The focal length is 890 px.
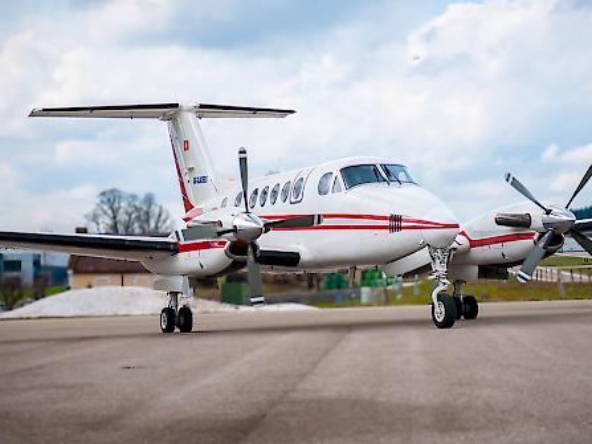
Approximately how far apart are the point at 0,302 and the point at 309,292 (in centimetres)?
2010

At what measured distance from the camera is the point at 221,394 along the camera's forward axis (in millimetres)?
11515

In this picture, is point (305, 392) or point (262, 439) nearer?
point (262, 439)

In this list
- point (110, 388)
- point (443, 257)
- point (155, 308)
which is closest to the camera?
point (110, 388)

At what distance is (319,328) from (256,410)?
17790mm

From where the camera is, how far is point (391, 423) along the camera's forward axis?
8887 millimetres

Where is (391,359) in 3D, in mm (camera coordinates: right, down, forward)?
(1660, 2398, 15446)

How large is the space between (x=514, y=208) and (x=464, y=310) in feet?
12.7

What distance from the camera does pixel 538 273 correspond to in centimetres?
5039

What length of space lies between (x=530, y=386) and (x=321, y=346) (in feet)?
27.5

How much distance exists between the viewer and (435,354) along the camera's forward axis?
16.1 meters

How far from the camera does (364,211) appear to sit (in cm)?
2396

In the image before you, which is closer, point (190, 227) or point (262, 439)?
point (262, 439)

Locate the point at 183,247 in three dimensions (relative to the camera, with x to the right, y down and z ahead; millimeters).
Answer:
(-3444, 770, 27426)

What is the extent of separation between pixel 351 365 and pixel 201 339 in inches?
360

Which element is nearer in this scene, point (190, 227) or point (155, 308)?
point (190, 227)

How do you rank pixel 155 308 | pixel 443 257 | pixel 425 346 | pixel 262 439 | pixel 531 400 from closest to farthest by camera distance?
pixel 262 439
pixel 531 400
pixel 425 346
pixel 443 257
pixel 155 308

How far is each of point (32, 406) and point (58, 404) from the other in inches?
12.0

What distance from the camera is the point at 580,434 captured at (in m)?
7.95

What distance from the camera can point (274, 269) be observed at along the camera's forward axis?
27031 millimetres

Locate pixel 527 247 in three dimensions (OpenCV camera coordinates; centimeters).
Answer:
(714, 78, 2712)

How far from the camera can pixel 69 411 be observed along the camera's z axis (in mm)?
10304

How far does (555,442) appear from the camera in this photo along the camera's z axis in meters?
7.63
